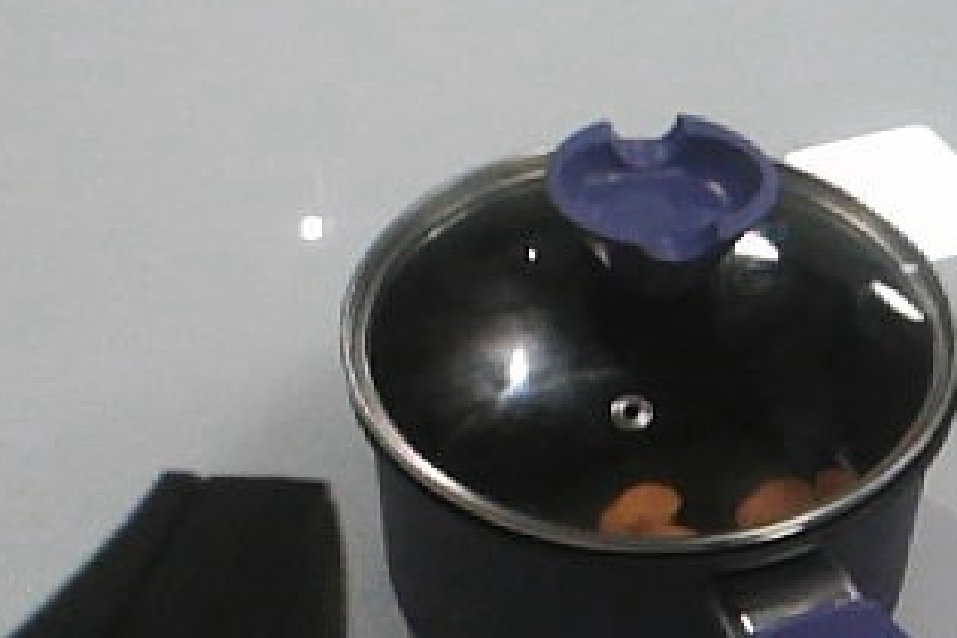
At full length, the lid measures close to 16.6 centimeters.
